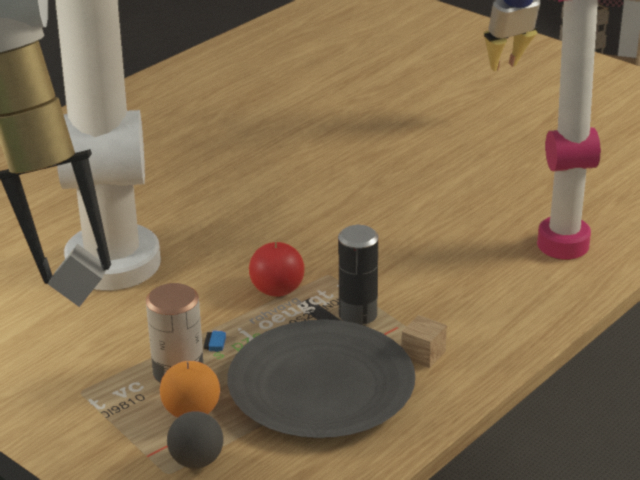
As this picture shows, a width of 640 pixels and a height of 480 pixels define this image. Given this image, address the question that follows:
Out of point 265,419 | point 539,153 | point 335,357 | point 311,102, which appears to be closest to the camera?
point 265,419

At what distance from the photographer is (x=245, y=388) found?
5.807 feet

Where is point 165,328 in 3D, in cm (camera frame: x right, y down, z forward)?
(-19.1, 10.9, 174.0)

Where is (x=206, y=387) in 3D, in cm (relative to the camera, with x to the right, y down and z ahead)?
(-13.8, 17.9, 170.8)

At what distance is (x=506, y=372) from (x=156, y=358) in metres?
0.449

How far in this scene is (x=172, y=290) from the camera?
176.3cm

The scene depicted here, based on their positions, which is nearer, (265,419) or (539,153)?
(265,419)

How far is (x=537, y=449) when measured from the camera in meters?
2.995

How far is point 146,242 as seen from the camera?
2017 millimetres

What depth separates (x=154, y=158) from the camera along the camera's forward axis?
7.519ft

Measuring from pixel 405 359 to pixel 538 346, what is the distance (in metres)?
0.186

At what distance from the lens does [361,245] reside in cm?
182.7

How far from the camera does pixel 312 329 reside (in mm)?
1869

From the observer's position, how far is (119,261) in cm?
197.7

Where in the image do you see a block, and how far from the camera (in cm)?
(77,275), 148.0 cm

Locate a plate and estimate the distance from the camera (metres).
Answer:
[321,378], 1.800 metres

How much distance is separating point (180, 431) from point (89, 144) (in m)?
0.450

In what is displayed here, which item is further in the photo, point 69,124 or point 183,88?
point 183,88

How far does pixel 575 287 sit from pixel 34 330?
749mm
